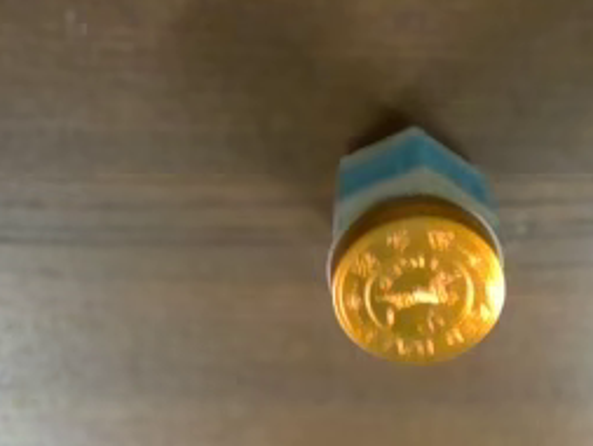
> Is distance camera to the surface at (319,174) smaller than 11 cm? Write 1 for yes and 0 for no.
0
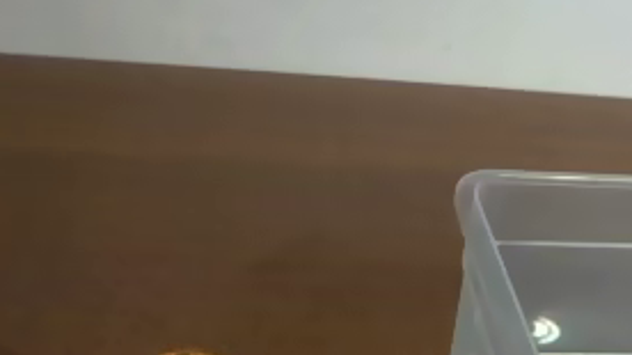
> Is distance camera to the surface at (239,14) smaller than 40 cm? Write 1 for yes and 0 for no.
0
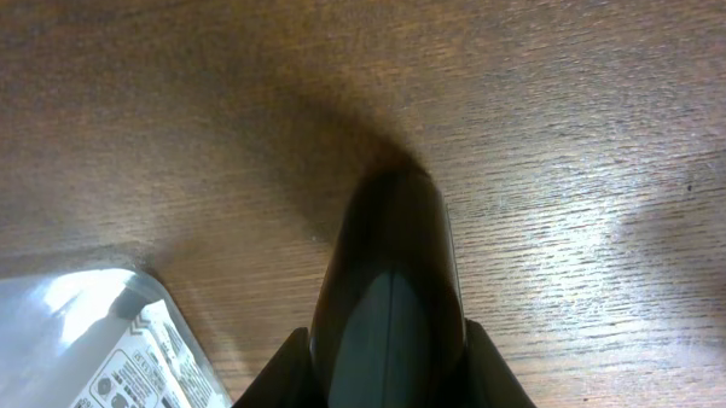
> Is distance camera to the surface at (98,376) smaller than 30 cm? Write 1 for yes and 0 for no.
1
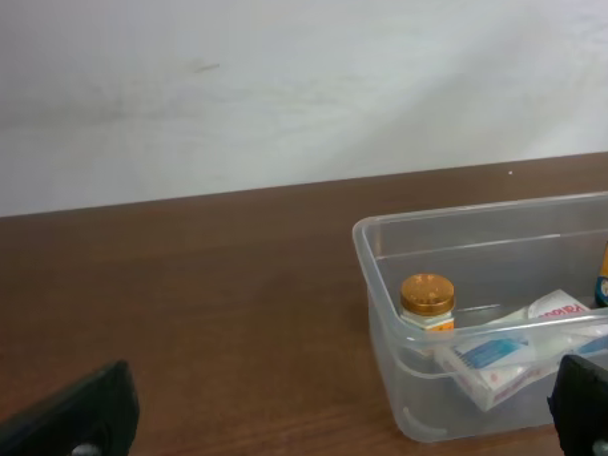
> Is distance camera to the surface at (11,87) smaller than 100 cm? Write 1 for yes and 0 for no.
1
